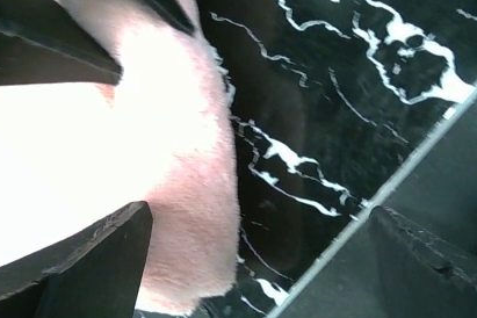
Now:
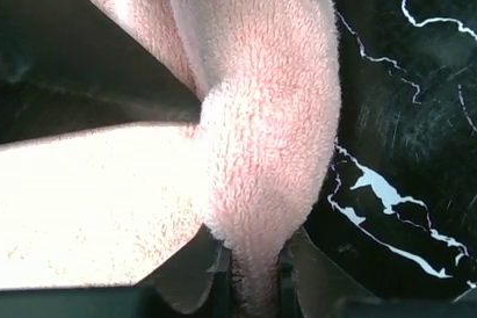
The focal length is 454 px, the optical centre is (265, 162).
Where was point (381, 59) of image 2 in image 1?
[278, 58]
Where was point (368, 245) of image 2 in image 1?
[281, 199]
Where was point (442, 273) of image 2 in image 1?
[333, 212]
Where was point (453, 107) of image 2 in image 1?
[328, 86]
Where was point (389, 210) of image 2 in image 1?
[293, 170]
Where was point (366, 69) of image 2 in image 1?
[268, 66]
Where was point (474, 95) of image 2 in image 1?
[341, 75]
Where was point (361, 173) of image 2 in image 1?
[271, 144]
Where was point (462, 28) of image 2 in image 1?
[330, 27]
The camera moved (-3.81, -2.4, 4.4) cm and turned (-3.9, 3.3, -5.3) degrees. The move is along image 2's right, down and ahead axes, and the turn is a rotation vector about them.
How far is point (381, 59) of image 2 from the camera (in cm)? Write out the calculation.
Match in image 1: (278, 58)
Lens distortion: small
Without the rotation = (278, 58) rotated by (3.9, -3.3, 5.3) degrees = (263, 25)
Parallax in x = 263 - 381 = -118 px
Pixels from centre = 263 - 265 = -2 px
Depth = (focal length * move right - pixels from centre * move ahead) / parallax = (454 * (-3.81) - (-2) * 4.4) / (-118) = (-1729.74 - (-8.8)) / (-118) = -1720.94 / (-118) = 14.6 cm
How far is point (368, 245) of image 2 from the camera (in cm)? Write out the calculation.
Match in image 1: (281, 199)
Lens distortion: small
Without the rotation = (281, 199) rotated by (3.9, -3.3, 5.3) degrees = (253, 168)
Parallax in x = 253 - 368 = -115 px
Pixels from centre = 253 - 265 = -12 px
Depth = (focal length * move right - pixels from centre * move ahead) / parallax = (454 * (-3.81) - (-12) * 4.4) / (-115) = (-1729.74 - (-52.8)) / (-115) = -1676.94 / (-115) = 14.6 cm
